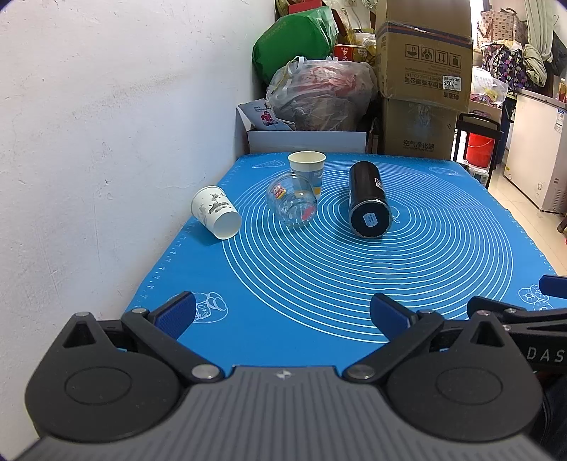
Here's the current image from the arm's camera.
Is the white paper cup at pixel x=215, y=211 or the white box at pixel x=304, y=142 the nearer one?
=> The white paper cup, it seems.
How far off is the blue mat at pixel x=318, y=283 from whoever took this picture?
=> That's 0.328 meters.
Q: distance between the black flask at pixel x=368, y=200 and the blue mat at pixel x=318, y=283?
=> I get 0.140 meters.
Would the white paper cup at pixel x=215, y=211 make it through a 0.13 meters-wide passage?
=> yes
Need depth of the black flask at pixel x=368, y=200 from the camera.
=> Estimated at 0.365 meters.
